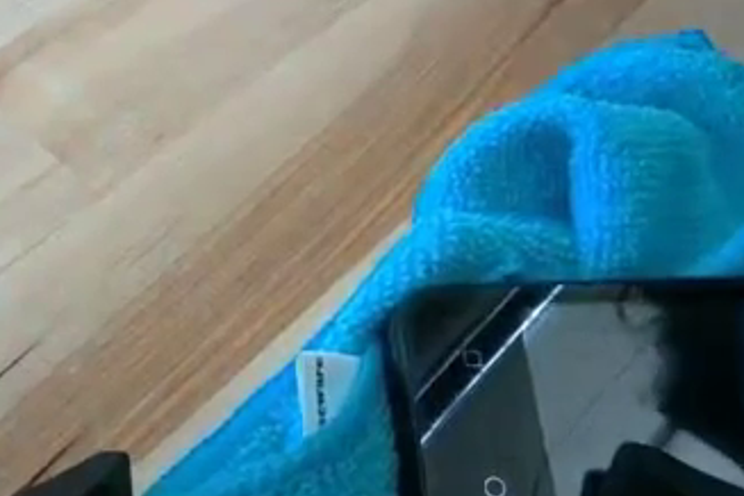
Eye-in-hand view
Prompt: Compute the displacement from the fingertips to the cloth at (617, 178) in the end-effector frame. Use inches. Roughly is fine. Just the number. Positive means right and up and forward.
Response: [2, 2, 2]

Prompt: Relative to the hand, does the phone fall on the left or right?
Response: right

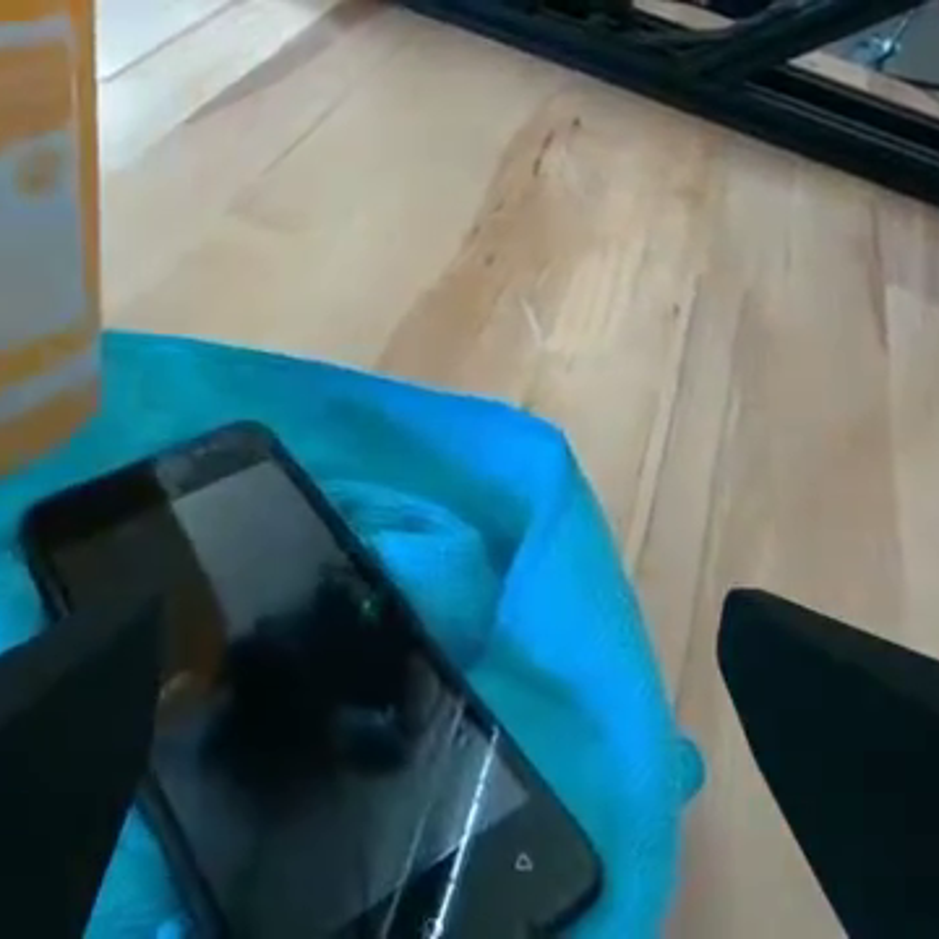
Prompt: Compute the displacement from the fingertips to the phone in the end-effector frame. Use inches. Roughly is fine. Just the number. Use signs: + is right and up and forward.
Response: [-1, -3, 2]

Prompt: Relative to the hand, does the cloth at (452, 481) fall on the left or right?
Response: right

